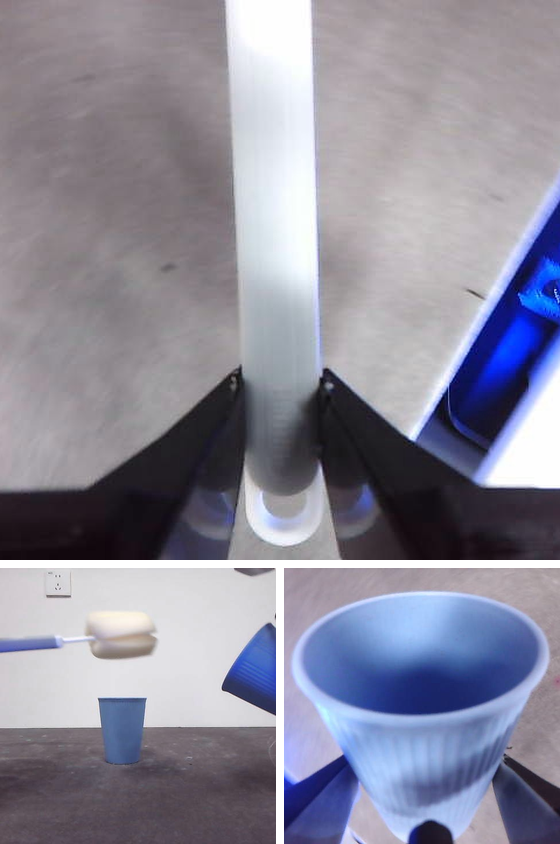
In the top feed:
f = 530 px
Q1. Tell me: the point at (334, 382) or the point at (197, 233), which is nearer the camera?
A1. the point at (334, 382)

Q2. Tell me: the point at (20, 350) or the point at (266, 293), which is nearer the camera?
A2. the point at (266, 293)

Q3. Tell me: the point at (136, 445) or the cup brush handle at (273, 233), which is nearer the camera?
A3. the cup brush handle at (273, 233)

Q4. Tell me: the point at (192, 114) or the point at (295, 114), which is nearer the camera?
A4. the point at (295, 114)

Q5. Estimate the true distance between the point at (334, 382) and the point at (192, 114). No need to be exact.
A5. 8 in

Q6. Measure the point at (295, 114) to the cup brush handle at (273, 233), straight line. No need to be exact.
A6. 1 in

